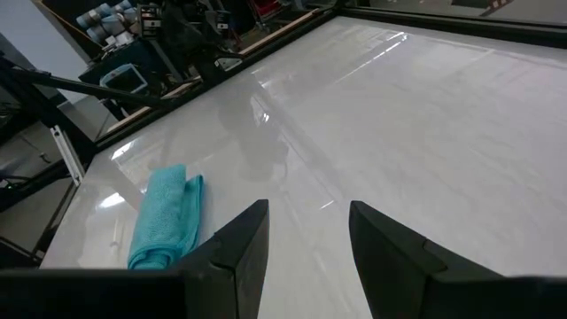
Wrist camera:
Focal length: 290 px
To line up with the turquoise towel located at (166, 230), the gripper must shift left.
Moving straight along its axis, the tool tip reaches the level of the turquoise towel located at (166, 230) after 170 mm.
